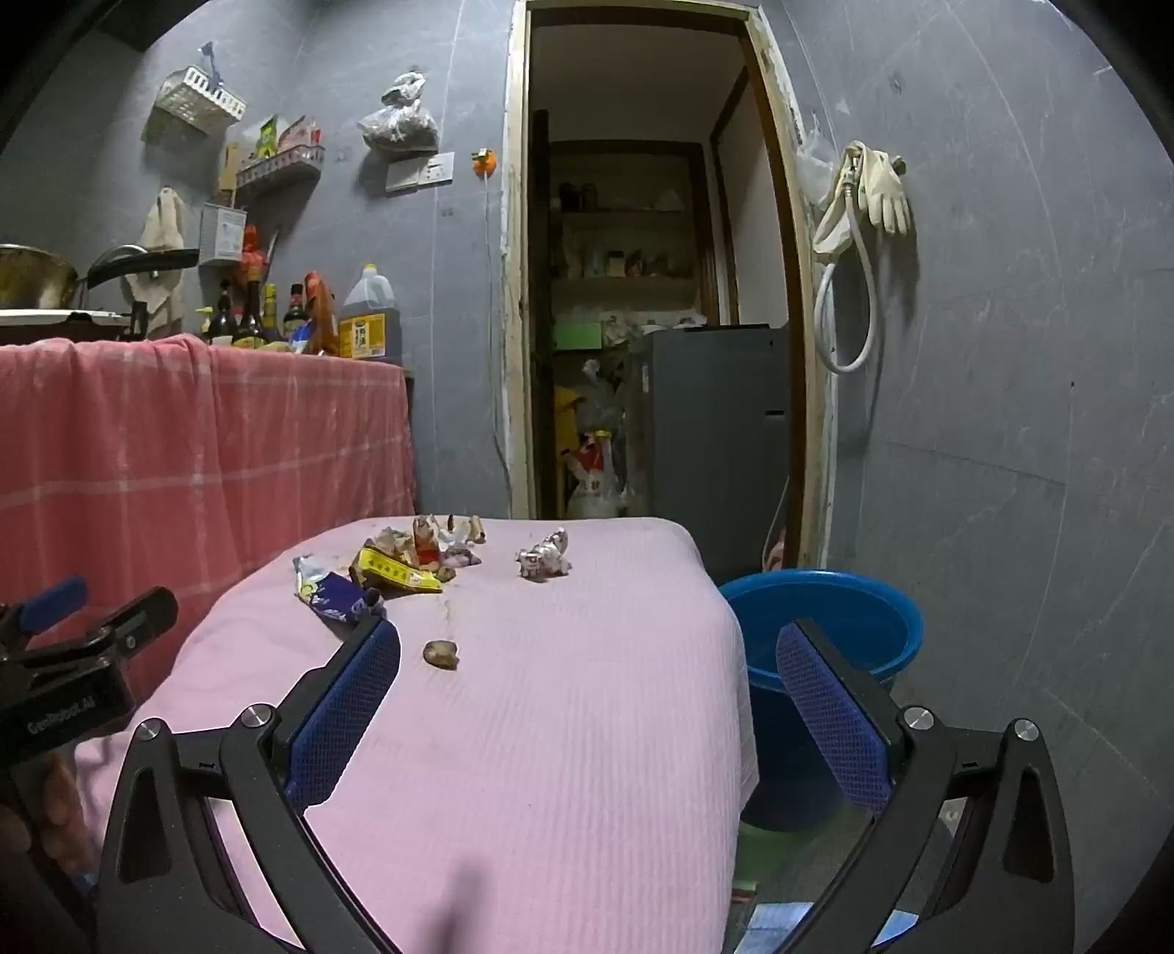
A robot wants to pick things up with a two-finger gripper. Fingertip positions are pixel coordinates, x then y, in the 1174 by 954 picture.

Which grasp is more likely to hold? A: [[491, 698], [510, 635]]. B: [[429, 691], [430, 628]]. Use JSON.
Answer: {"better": "B", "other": "misses"}

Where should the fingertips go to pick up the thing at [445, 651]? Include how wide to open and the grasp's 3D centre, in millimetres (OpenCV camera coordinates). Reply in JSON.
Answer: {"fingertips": [[430, 688], [449, 628]], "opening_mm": 60, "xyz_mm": [-86, 101, 251]}

